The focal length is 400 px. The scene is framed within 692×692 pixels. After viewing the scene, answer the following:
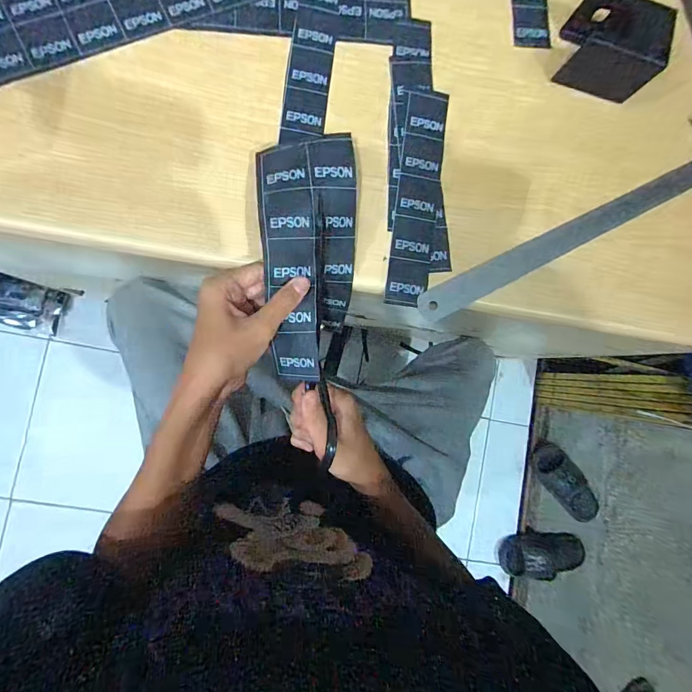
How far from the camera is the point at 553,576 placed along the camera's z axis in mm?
1111

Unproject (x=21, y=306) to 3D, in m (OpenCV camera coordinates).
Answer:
(-0.761, -0.094, 0.934)

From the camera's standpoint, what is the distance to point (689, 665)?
118.9 centimetres

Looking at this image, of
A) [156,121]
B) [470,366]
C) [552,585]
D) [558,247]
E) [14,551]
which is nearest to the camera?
[156,121]

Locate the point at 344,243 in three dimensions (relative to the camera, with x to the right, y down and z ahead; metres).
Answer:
(-0.002, -0.090, 0.348)

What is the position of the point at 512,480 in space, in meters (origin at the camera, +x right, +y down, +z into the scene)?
(0.481, 0.388, 1.149)

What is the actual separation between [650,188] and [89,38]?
0.550 metres

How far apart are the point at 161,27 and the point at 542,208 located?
0.391 metres

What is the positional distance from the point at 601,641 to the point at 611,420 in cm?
61.7

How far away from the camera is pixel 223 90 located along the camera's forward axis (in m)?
0.357

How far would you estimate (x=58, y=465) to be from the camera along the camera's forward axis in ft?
3.539

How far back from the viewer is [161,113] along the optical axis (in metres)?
0.349

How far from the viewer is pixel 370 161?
37.2 centimetres

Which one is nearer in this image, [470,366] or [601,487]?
[470,366]

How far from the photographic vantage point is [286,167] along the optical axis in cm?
33.0

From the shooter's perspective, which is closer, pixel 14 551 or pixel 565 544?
pixel 14 551

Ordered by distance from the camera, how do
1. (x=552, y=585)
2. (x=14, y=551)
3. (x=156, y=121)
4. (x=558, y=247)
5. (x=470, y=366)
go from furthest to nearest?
1. (x=552, y=585)
2. (x=14, y=551)
3. (x=470, y=366)
4. (x=558, y=247)
5. (x=156, y=121)

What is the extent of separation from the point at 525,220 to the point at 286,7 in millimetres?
300

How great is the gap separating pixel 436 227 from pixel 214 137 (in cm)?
21.7

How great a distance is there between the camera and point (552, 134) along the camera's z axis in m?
0.403

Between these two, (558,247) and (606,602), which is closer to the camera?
(558,247)

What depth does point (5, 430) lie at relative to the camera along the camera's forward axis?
113.2 centimetres

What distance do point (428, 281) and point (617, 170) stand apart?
235 millimetres
